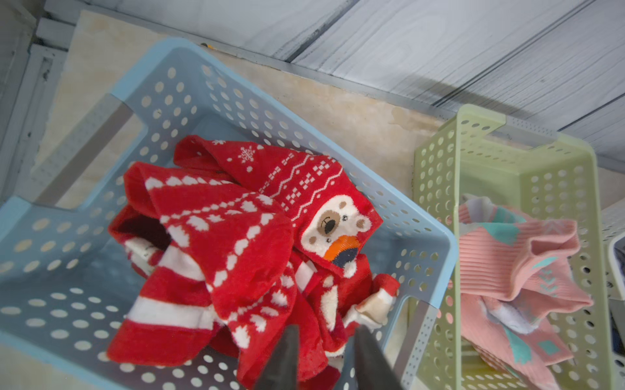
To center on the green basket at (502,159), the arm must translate right.
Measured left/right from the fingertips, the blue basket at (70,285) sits 20.4 centimetres to the left.
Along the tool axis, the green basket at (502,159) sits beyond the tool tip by 23.6 centimetres.
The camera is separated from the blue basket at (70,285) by 17.8 centimetres.
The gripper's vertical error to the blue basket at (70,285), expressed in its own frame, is 4.6 centimetres down.
